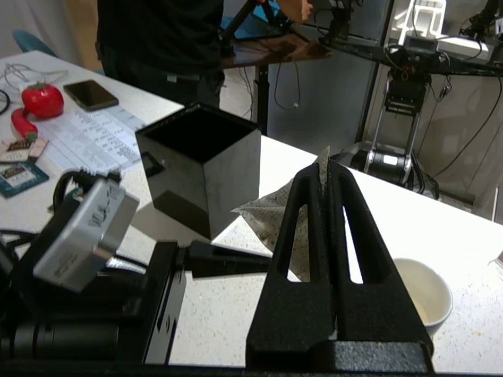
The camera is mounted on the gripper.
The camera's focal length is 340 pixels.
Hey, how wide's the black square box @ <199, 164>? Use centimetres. 18.8
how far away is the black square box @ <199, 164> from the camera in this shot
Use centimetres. 44.6
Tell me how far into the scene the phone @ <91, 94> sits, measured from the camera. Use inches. 34.1
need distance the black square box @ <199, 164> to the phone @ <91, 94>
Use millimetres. 614
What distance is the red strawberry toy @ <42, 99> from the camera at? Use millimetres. 754
